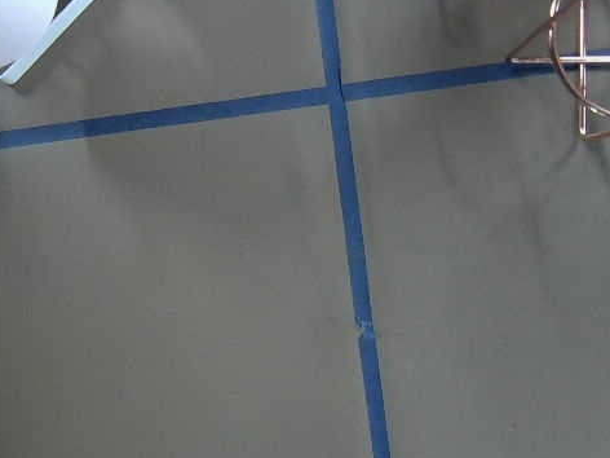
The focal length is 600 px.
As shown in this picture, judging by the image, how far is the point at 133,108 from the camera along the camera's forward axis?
0.34 m

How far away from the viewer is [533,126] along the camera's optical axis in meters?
0.34

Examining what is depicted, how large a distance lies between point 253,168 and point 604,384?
23.4cm

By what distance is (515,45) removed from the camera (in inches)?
13.58

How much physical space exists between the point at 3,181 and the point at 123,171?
6.9cm

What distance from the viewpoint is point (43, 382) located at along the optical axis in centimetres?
33.8

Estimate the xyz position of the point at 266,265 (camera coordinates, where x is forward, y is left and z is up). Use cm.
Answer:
(34.1, 2.2, -2.1)

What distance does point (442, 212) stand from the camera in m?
0.34

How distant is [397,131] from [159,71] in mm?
138

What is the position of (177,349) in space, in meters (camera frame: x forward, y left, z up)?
(0.340, 0.073, -0.069)

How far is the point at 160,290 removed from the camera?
0.34 meters

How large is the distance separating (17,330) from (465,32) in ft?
1.00

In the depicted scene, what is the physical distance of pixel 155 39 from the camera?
340mm

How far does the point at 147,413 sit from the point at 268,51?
21.7 cm

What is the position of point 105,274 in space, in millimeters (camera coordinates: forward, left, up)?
(339, 114, -26)

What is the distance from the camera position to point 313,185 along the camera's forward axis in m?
0.34

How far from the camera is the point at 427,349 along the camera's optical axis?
1.125 ft

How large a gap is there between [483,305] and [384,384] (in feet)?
0.24
